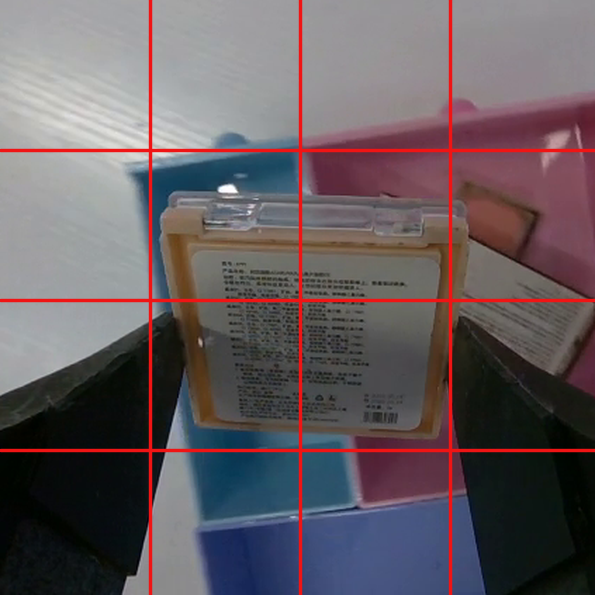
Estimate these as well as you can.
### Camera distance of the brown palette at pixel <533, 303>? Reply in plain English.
11 inches or so.

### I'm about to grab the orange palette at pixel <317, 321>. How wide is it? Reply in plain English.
I'd put it at 3 inches.

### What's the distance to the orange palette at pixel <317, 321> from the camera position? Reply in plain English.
Its depth is about 5 inches.

